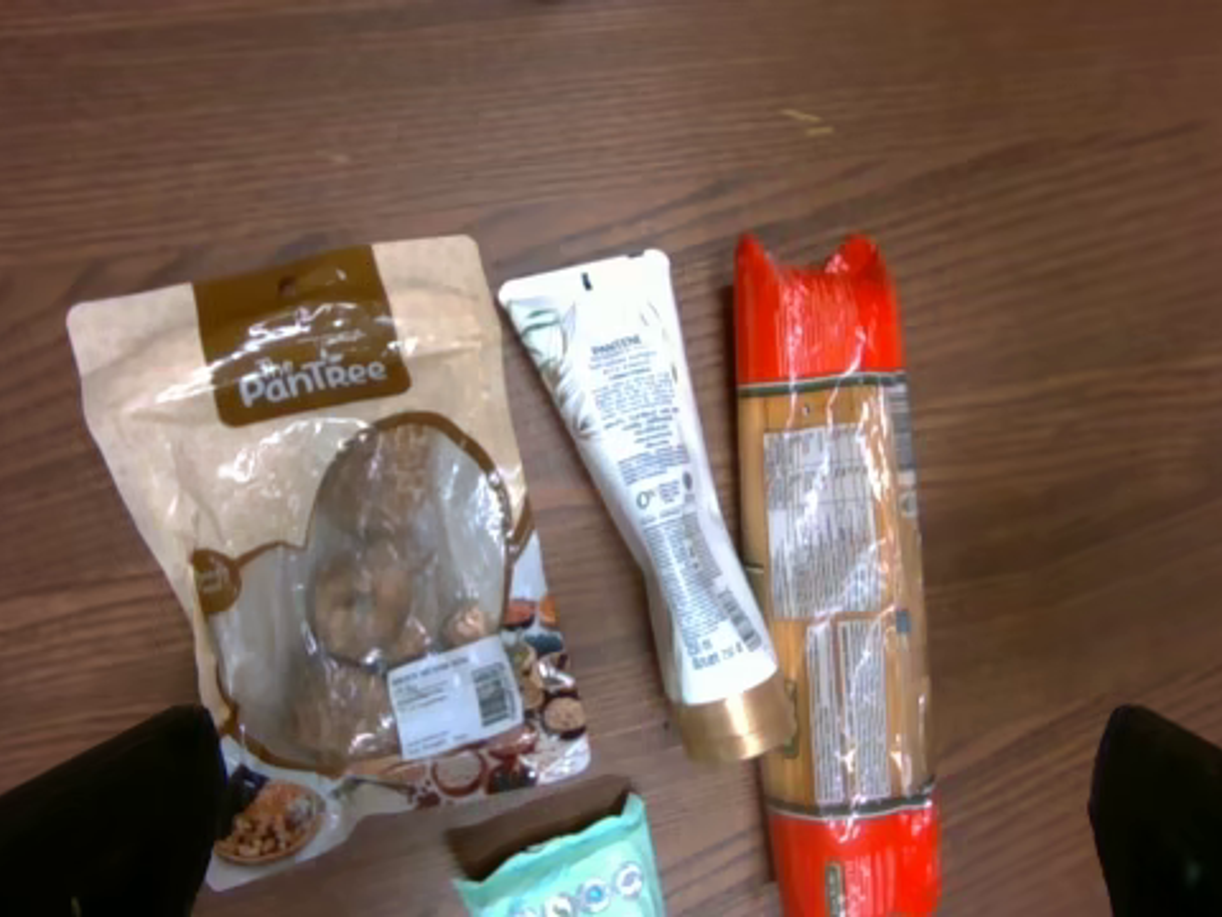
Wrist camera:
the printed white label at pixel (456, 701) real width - 0.047m
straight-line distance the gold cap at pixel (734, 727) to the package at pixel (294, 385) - 0.212m
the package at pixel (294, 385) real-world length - 0.216m
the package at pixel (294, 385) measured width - 0.133m
